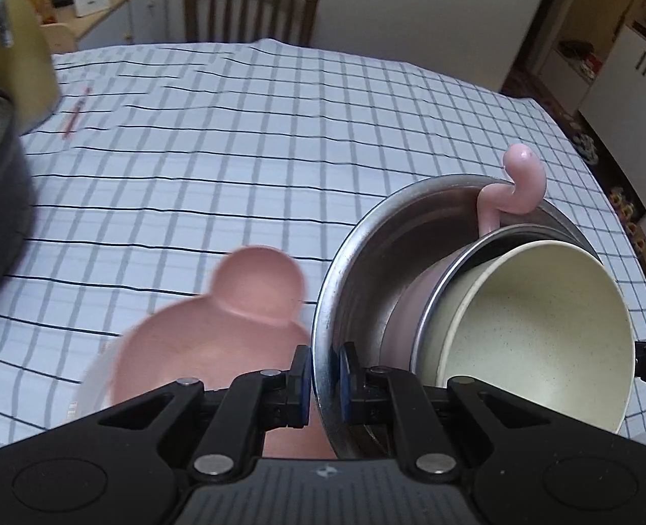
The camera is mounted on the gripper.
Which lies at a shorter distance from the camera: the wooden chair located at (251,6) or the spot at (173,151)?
The spot at (173,151), I think.
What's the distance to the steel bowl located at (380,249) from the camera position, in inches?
About 6.4in.
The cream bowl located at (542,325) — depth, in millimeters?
Estimated at 160mm.
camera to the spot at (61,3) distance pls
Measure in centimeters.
The camera is 61.8cm from the spot at (61,3).
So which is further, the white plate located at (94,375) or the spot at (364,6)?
The spot at (364,6), by depth.
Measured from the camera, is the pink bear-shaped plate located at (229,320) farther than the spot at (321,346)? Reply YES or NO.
YES.
